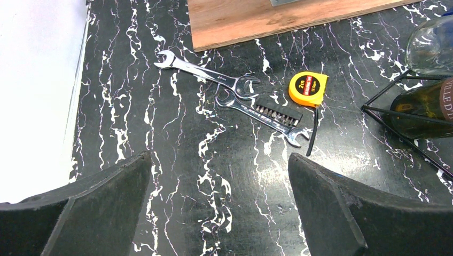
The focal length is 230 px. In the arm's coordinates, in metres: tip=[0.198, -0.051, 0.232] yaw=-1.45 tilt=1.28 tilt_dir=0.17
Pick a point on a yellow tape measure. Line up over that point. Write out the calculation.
Yellow tape measure: pixel (307, 82)
Spot straight below the gripper: (242, 197)
Gap right in the image ≈ 0.114 m
Gap up in the image ≈ 0.179 m
Image right, in the arm's axes = (cos(yaw), sin(yaw)) = (cos(-1.45), sin(-1.45)) = (0.121, -0.993)
Image up, in the arm's axes = (-sin(yaw), cos(yaw)) = (0.993, 0.121)
Move = gap right · image right + gap up · image up = 0.114 · (0.121, -0.993) + 0.179 · (0.993, 0.121) = (0.192, -0.092) m
Target = tip + move = (0.198, -0.051) + (0.192, -0.092) = (0.390, -0.143) m
Length of the move = √(0.192² + (-0.092)²) = 0.213 m
Lined up before the move (within 0.02 m)? 0.213 ≥ 0.02, so no
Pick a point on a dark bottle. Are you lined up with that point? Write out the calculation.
Dark bottle: pixel (427, 101)
Spot straight below the gripper: (242, 197)
Gap right in the image ≈ 0.242 m
Gap up in the image ≈ 0.105 m
Image right, in the arm's axes = (cos(yaw), sin(yaw)) = (cos(-1.45), sin(-1.45)) = (0.121, -0.993)
Image up, in the arm's axes = (-sin(yaw), cos(yaw)) = (0.993, 0.121)
Move = gap right · image right + gap up · image up = 0.242 · (0.121, -0.993) + 0.105 · (0.993, 0.121) = (0.134, -0.228) m
Target = tip + move = (0.198, -0.051) + (0.134, -0.228) = (0.332, -0.279) m
Length of the move = √(0.134² + (-0.228)²) = 0.264 m
Lined up (within 0.02 m)? 0.264 ≥ 0.02, so no
